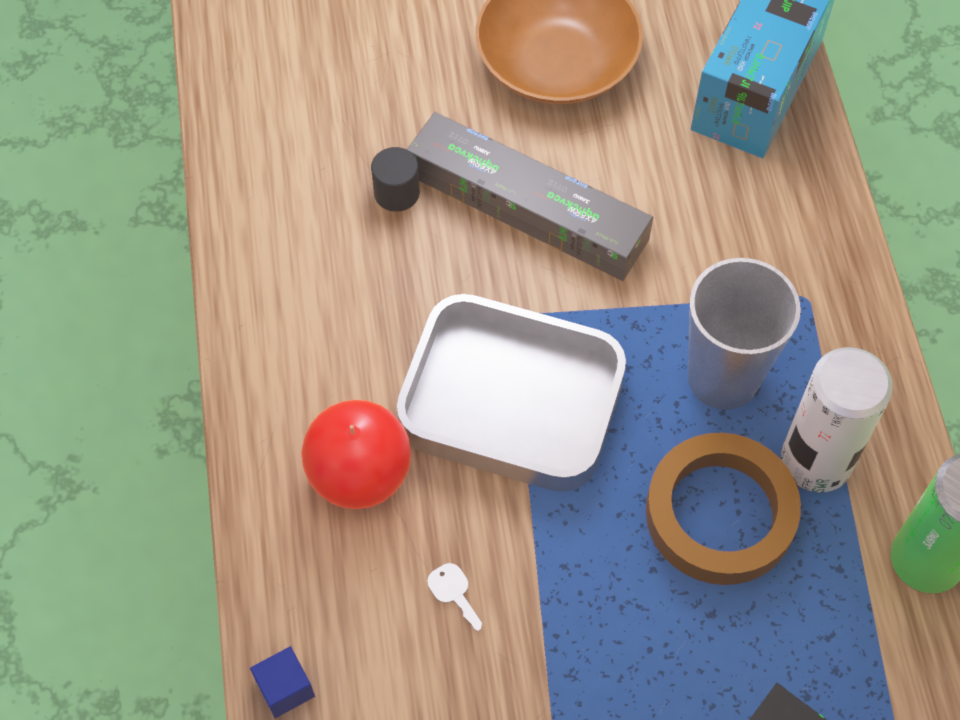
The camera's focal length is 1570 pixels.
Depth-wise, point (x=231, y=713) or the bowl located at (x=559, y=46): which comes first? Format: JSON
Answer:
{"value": "point (x=231, y=713)"}
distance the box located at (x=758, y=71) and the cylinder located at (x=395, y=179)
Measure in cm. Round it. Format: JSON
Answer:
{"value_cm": 30}
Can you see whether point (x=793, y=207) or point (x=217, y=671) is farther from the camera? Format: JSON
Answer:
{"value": "point (x=217, y=671)"}
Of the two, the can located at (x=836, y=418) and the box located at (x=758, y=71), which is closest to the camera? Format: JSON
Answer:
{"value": "can"}
